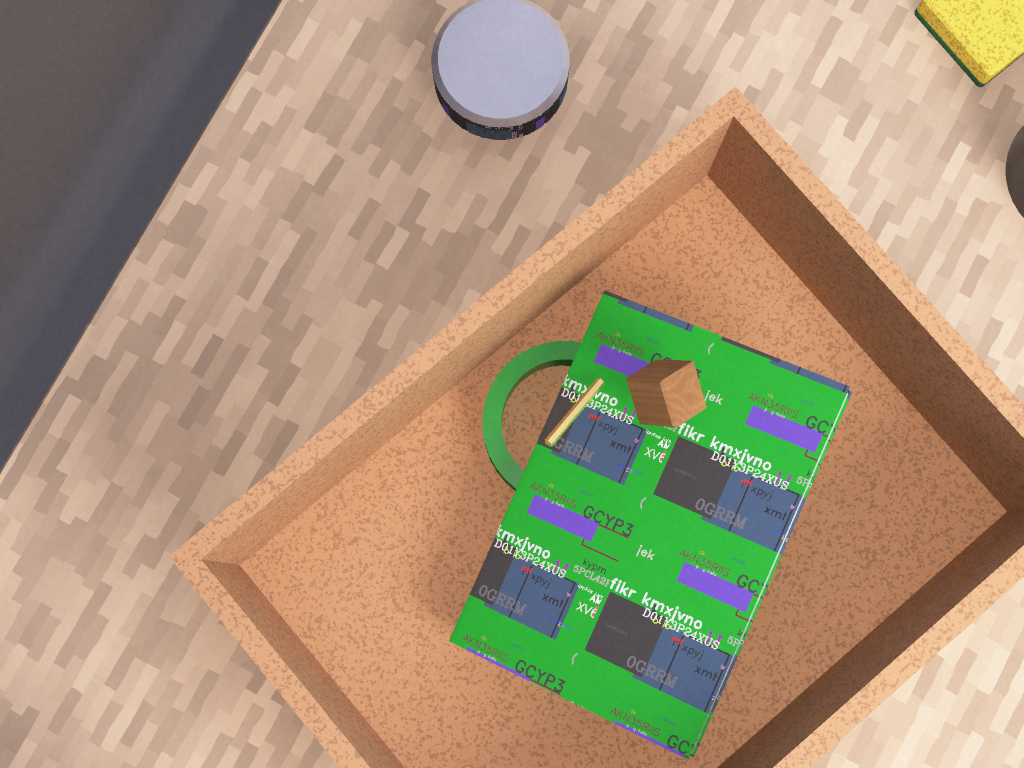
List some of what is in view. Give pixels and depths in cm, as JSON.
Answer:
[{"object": "book", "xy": [650, 527], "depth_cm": 86.6}, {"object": "cube", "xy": [666, 392], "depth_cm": 83.2}]

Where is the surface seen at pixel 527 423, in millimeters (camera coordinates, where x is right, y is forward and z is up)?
(9, 939, -24)

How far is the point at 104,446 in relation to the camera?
3.085 feet

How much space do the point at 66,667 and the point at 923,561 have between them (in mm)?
520

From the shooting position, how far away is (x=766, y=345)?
94.6 cm

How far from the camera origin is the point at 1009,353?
94.8 centimetres

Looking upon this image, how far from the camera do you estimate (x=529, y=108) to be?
93.5 cm

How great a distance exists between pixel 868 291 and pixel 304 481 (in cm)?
33.2

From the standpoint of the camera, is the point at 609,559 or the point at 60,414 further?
the point at 60,414

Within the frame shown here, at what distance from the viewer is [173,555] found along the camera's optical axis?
81.1 cm

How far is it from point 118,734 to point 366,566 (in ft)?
0.58

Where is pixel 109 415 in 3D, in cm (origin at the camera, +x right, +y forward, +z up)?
(-24.7, 94.3, -1.9)

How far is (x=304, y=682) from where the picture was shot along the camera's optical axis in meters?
0.81

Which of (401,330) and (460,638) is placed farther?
(401,330)

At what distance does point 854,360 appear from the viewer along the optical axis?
945mm

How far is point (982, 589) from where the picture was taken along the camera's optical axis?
2.653 feet

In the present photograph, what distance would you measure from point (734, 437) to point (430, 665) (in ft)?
0.75

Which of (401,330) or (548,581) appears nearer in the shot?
(548,581)
